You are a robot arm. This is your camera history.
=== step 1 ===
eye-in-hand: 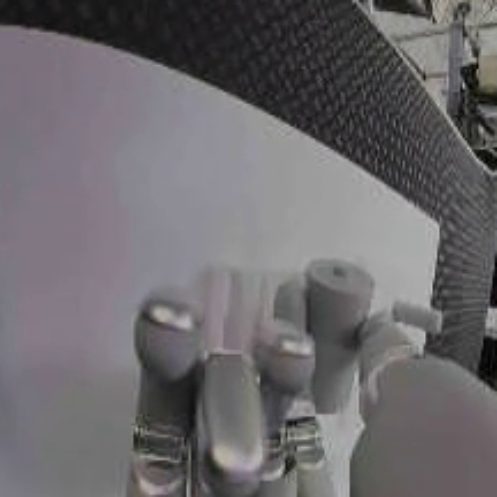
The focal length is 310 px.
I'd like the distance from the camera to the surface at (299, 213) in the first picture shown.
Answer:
About 0.181 m
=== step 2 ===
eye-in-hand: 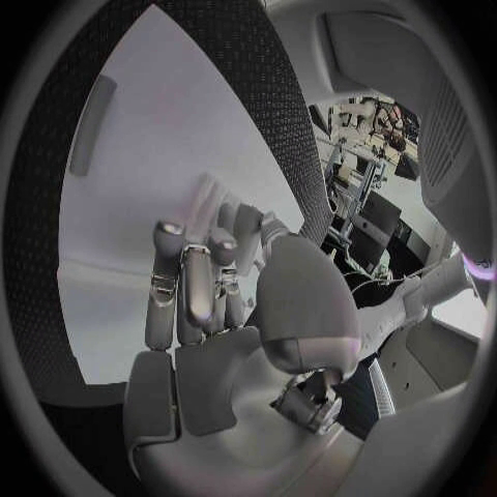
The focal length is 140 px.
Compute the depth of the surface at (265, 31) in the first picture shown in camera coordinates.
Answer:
About 0.163 m
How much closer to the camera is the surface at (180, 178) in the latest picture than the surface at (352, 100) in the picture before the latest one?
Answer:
0.101 m
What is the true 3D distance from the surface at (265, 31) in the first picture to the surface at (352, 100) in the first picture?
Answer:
About 0.080 m
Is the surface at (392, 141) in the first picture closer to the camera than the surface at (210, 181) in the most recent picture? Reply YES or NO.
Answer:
NO
